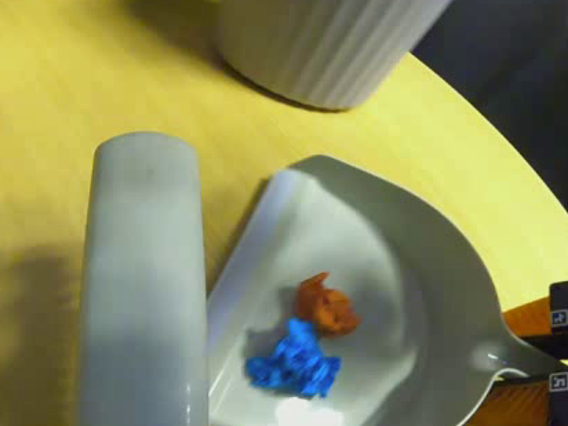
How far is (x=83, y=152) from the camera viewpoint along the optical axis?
282mm

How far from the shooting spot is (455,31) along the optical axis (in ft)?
2.36

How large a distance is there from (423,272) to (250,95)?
22.8cm

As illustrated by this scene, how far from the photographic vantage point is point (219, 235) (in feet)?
0.93

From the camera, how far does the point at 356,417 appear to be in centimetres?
23.9

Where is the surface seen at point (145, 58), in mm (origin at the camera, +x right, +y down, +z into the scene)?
(-116, -169, 379)

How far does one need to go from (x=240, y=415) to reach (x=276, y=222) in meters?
0.14

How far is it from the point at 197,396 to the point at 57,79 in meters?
0.33

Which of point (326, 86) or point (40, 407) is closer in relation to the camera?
point (40, 407)

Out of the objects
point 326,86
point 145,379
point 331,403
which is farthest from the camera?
point 326,86

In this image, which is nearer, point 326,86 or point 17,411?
point 17,411

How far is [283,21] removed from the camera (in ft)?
1.07

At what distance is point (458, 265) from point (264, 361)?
0.508ft

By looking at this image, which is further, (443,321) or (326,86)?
(326,86)

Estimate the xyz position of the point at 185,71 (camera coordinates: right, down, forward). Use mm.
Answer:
(-81, -152, 387)

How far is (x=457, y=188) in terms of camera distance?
458 mm

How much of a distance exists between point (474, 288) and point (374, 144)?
22.0 centimetres

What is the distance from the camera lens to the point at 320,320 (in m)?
0.26

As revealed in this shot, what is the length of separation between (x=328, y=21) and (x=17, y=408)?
1.172 ft

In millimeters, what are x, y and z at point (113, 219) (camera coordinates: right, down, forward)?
(-51, 2, 127)

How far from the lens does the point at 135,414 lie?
0.10 m

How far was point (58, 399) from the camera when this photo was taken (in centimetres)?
17.8

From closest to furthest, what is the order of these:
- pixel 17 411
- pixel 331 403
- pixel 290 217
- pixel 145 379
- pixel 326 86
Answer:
pixel 145 379 < pixel 17 411 < pixel 331 403 < pixel 290 217 < pixel 326 86
